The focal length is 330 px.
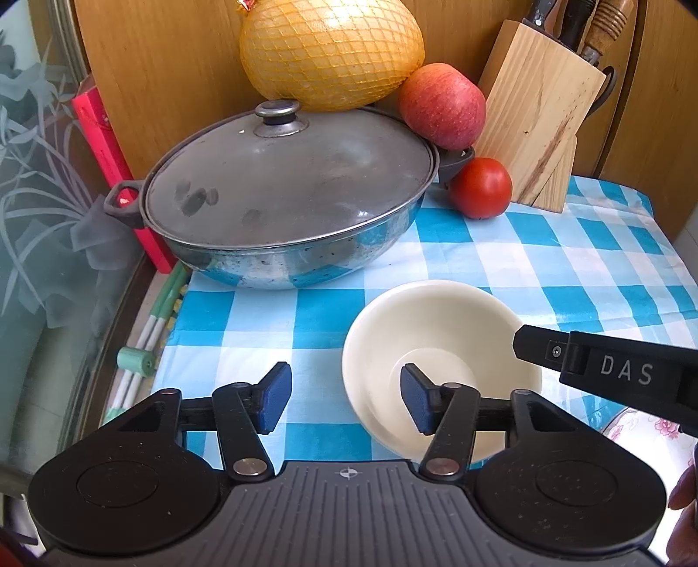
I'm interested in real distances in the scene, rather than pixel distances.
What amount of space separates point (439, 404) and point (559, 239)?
307mm

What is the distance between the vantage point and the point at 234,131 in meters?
0.257

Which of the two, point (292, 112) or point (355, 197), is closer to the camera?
point (355, 197)

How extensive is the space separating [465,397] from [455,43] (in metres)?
0.372

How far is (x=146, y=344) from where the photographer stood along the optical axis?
1.865 ft

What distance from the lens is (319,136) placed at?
0.236 m

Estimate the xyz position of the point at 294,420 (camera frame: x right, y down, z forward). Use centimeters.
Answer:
(-3.5, 8.1, 20.0)

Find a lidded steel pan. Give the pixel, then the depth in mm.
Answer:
(284, 192), 204 mm

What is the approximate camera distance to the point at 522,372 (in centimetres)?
16.0

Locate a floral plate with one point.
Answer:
(645, 431)

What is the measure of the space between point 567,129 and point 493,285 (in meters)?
0.200

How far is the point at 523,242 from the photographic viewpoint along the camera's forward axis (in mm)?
302

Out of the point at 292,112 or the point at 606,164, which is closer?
the point at 292,112

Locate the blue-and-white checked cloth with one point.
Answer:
(545,271)

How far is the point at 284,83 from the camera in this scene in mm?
217

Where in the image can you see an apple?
[443, 107]

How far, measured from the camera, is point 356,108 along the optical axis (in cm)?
27.8

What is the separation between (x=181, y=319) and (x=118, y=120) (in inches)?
13.88

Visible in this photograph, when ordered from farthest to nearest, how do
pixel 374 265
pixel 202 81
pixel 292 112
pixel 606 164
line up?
pixel 606 164
pixel 202 81
pixel 374 265
pixel 292 112

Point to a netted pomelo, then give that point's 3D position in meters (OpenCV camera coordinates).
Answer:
[331,52], at (-0.012, -0.174, 0.187)

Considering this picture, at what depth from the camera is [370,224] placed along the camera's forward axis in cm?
19.6

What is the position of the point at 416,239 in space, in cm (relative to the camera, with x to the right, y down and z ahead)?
(6.5, -5.3, 30.4)

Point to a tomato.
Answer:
(480, 187)
